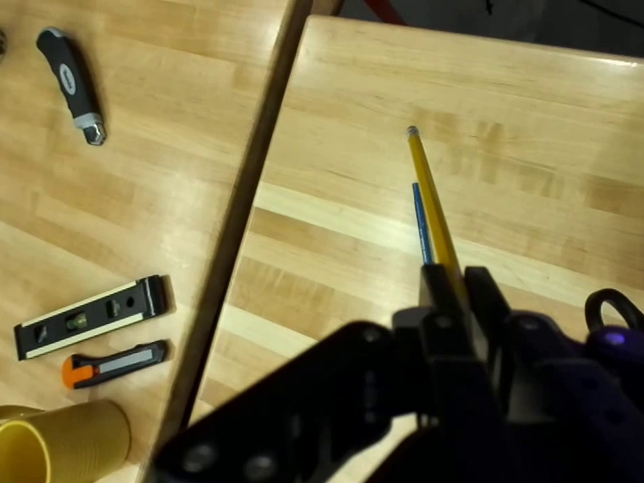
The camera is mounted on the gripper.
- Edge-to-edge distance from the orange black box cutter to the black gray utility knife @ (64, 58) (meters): 0.235
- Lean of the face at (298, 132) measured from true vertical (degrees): 90
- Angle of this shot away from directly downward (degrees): 26
